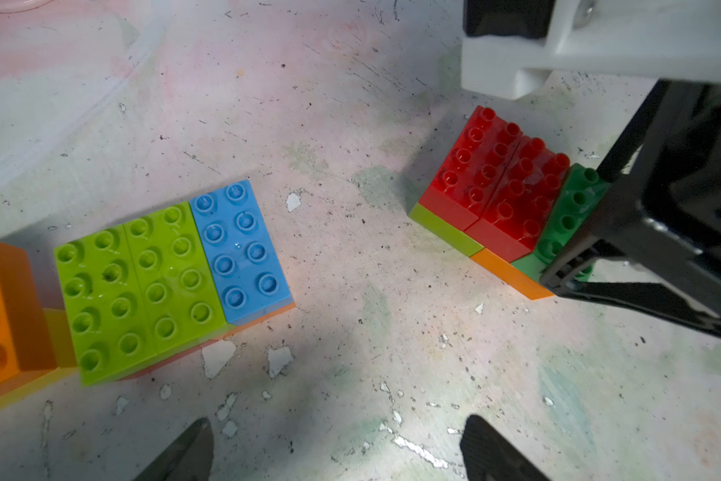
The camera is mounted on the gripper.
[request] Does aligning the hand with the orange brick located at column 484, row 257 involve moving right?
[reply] Yes.
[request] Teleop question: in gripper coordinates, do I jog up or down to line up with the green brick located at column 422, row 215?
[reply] up
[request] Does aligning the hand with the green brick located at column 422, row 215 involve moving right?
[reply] Yes.
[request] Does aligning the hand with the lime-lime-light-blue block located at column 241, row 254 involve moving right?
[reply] No.
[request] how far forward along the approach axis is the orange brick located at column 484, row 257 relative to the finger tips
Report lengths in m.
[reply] 0.096
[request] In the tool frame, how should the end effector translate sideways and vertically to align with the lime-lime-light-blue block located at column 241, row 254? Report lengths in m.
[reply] left by 0.047; up by 0.027
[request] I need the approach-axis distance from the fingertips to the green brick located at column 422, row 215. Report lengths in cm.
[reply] 11.0
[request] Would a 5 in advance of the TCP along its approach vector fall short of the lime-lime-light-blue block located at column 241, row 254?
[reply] No.
